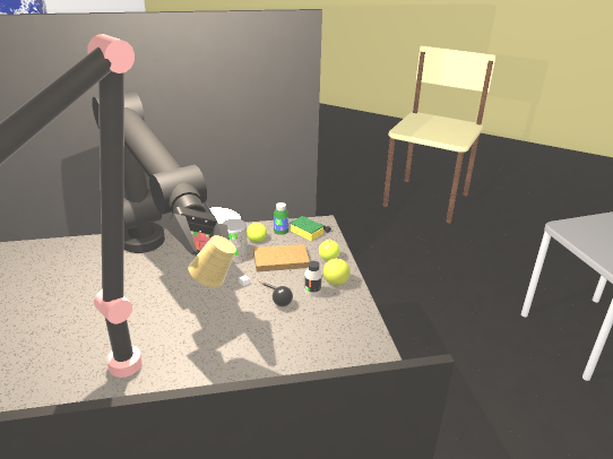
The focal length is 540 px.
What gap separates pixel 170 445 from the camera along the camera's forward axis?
96.5 cm

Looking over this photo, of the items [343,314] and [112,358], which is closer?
[112,358]

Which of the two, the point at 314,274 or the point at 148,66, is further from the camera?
the point at 148,66

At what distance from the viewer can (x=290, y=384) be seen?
0.943m

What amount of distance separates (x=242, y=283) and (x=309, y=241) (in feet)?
0.961

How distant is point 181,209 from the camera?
1.206 meters

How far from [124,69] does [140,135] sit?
0.477 m

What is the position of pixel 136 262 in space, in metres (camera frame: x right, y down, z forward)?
(-0.487, 0.096, 1.550)

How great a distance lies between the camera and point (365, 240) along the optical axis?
2895mm

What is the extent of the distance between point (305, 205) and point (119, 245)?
1147 millimetres

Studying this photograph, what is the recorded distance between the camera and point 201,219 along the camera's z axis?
4.027 feet

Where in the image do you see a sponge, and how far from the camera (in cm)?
[307, 227], 167.2 cm

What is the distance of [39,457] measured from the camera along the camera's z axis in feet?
3.008

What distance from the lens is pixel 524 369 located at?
83.49 inches

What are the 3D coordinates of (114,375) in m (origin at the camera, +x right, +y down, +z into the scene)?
(-0.416, 0.318, 1.178)

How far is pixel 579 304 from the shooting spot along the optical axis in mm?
2468

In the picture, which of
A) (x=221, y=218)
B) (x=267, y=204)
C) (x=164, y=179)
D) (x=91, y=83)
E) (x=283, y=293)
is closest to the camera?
(x=91, y=83)

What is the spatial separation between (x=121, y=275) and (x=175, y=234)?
5.74 inches

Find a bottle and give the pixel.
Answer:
(312, 279)

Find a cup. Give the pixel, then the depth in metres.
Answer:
[213, 261], 1.113 metres
